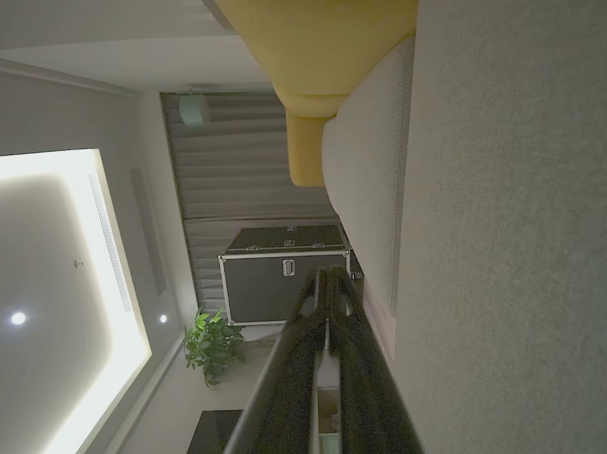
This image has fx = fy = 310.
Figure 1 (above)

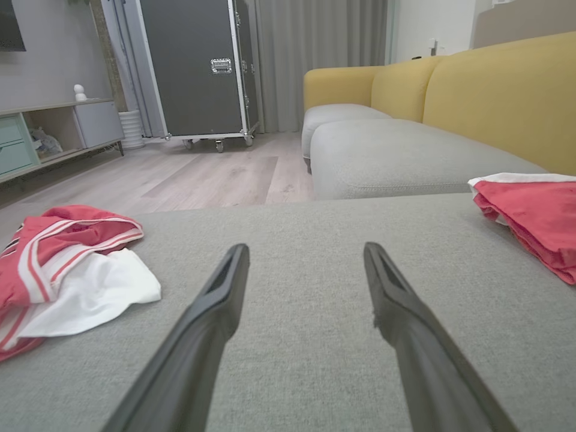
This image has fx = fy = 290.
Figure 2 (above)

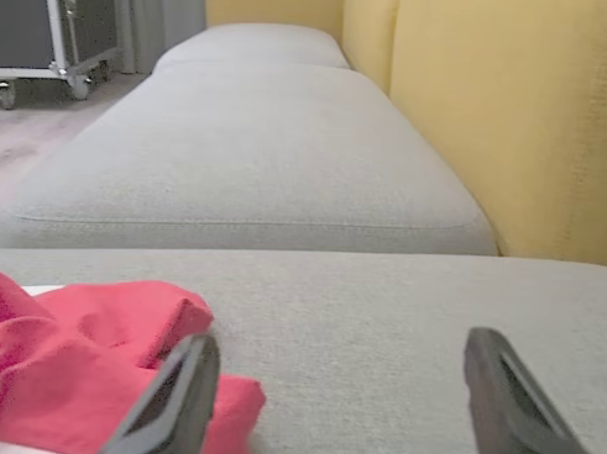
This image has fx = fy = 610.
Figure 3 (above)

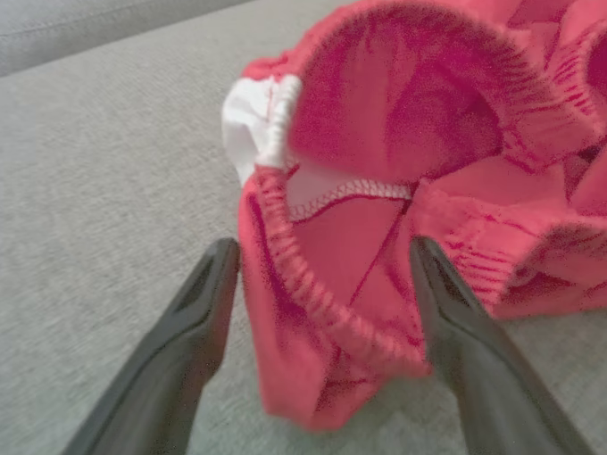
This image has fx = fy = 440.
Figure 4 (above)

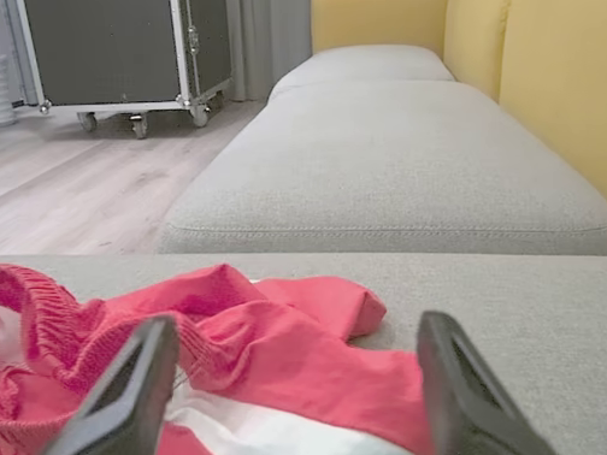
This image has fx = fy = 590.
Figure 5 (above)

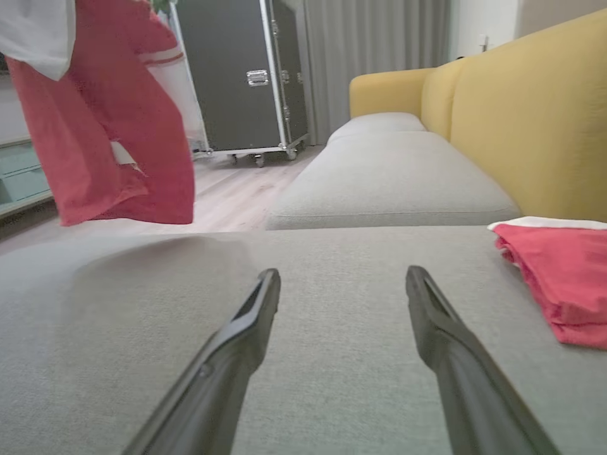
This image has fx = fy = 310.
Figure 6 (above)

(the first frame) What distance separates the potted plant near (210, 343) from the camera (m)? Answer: about 3.29 m
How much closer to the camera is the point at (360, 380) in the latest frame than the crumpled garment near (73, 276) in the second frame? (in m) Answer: 0.07 m
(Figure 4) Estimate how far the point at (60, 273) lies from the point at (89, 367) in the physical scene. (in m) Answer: about 0.04 m
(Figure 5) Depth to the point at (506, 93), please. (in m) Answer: about 1.52 m
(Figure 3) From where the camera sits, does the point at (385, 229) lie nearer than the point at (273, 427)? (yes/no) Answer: no
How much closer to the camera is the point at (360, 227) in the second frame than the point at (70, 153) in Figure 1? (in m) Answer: 2.25 m
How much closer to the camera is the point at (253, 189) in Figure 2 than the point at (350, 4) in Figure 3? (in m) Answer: 0.76 m
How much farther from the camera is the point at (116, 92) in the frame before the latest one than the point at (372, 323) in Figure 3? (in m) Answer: 2.40 m
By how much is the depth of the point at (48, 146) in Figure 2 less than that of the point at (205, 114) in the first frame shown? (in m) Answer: 1.00 m
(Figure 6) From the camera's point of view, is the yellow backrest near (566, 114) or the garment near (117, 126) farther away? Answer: the yellow backrest
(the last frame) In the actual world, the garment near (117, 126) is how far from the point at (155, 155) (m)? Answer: about 0.05 m
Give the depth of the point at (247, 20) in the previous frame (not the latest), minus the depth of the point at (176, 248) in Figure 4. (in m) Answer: 3.54 m
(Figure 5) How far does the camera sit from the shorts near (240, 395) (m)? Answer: about 0.23 m
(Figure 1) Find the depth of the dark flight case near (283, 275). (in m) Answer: about 2.85 m
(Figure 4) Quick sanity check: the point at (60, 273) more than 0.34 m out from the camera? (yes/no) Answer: no
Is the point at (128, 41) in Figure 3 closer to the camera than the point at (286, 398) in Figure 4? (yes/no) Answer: no
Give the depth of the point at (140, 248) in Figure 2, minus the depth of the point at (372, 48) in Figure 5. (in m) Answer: -2.17 m
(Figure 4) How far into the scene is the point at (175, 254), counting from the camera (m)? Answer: about 0.15 m
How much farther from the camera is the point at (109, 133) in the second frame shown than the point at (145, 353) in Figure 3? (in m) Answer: 2.32 m
